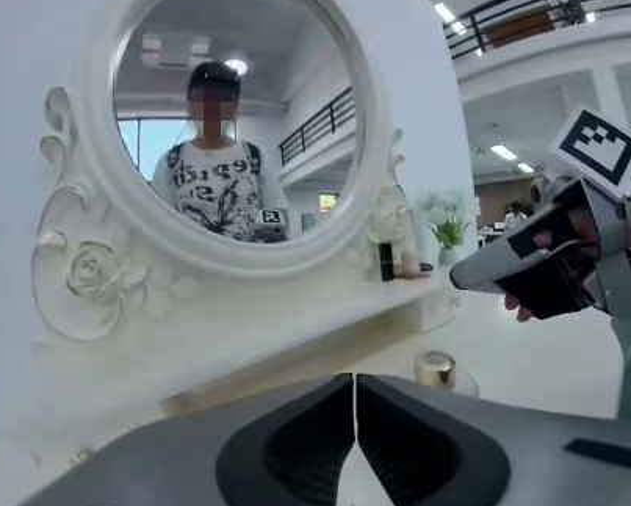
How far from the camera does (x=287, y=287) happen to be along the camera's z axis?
37.0 centimetres

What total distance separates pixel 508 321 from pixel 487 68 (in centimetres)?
305.6

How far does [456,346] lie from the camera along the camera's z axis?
1.060 ft

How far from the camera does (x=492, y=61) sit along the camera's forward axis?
175.2 cm

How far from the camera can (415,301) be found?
38.2cm

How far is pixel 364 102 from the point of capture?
45.6 cm

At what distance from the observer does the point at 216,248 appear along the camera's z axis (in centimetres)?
30.4

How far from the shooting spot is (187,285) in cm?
29.6

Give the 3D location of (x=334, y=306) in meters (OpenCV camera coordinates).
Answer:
(0.027, 0.080, 0.349)

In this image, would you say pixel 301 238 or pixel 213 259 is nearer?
pixel 213 259

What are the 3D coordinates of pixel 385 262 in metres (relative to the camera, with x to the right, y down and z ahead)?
(0.133, 0.018, 0.432)

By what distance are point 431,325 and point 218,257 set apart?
1.205 feet

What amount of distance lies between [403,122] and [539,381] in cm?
60.7

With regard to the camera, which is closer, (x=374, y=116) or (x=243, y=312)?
(x=243, y=312)

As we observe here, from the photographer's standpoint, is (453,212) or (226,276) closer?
(226,276)

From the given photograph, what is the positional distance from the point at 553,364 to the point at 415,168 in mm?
521

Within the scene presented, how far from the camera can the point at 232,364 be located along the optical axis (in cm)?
21.6

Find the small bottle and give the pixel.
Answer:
(436, 370)
